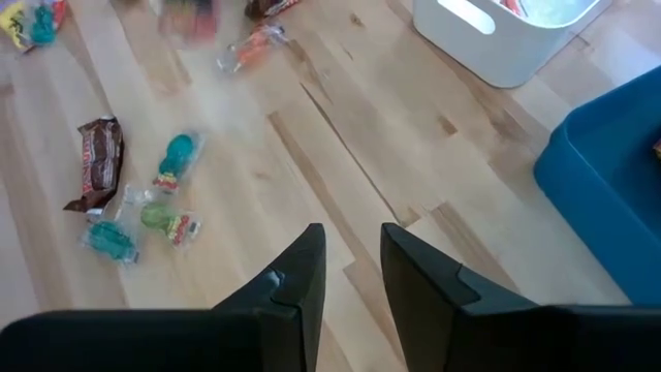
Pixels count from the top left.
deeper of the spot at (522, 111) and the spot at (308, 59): spot at (308, 59)
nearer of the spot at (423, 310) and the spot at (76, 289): spot at (423, 310)
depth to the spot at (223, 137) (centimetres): 31.4
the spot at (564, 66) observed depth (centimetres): 29.3
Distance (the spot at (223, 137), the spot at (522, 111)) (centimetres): 26.5
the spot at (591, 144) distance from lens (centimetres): 26.4
